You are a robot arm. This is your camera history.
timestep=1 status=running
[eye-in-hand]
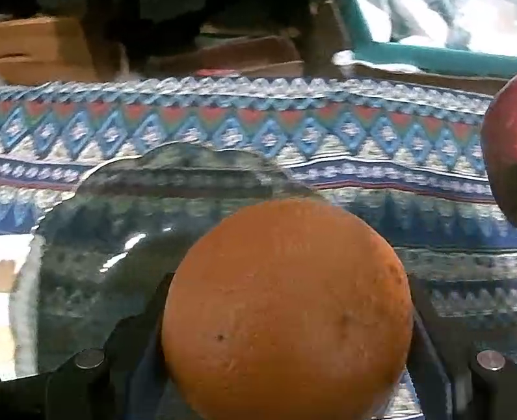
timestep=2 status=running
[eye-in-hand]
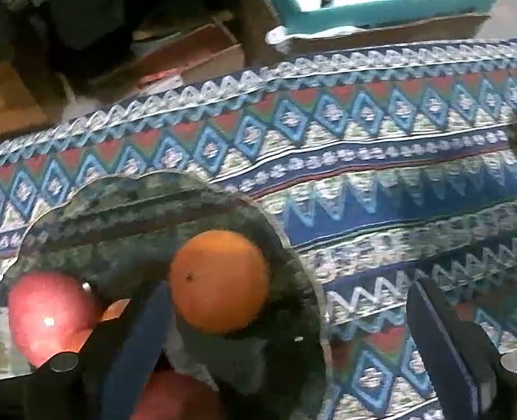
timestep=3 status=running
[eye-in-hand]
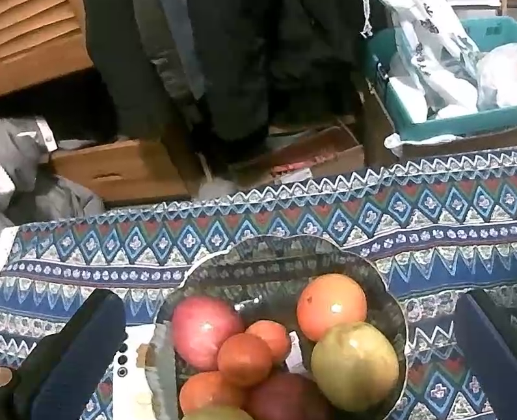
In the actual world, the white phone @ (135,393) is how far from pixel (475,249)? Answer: Straight line: 389 millimeters.
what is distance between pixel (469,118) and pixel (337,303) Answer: Roughly 382 millimeters.
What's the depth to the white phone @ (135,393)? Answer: 375 millimeters.
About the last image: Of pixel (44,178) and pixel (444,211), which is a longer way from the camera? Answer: Pixel (44,178), I'd say.
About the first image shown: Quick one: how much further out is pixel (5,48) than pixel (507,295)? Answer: Approximately 380 millimeters.
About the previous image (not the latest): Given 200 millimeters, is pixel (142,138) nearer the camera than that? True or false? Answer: false
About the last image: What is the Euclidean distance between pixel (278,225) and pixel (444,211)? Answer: About 193 millimeters, straight-line.
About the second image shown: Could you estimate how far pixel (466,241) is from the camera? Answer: Looks like 291 millimeters.
